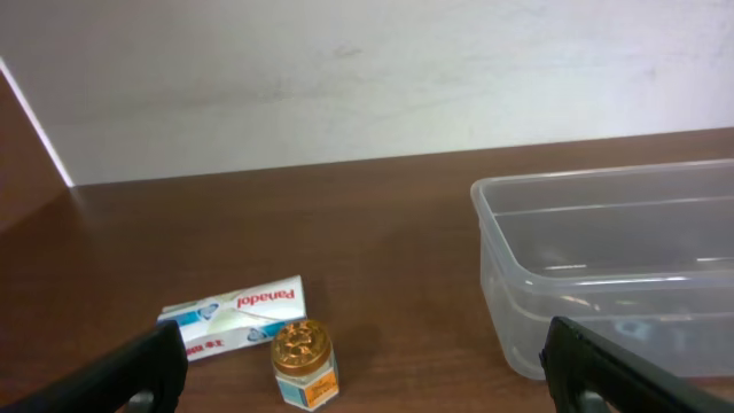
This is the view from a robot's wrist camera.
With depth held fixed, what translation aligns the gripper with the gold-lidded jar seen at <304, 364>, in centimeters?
4.0 cm to the left and 11.8 cm down to line up with the gold-lidded jar seen at <304, 364>.
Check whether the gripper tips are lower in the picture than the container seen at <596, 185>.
Yes.
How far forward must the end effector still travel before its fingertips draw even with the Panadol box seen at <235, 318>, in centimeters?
Around 15.8 cm forward.
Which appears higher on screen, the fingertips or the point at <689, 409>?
In the image, the fingertips appear higher than the point at <689, 409>.
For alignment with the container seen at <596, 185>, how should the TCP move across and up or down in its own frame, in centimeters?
In the end effector's frame, pointing the fingers straight at the container seen at <596, 185> calls for a shift of 18.5 cm to the right and 4.3 cm down.
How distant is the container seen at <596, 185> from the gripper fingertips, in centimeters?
Distance is 28.0 cm.
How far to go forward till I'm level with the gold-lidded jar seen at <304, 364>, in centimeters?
The gold-lidded jar seen at <304, 364>: 9.5 cm.
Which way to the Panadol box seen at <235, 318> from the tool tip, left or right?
Left, I think.
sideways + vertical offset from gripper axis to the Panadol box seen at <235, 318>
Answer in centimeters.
The alignment correction needed for the Panadol box seen at <235, 318> in the gripper's frame is 10.6 cm to the left and 13.9 cm down.
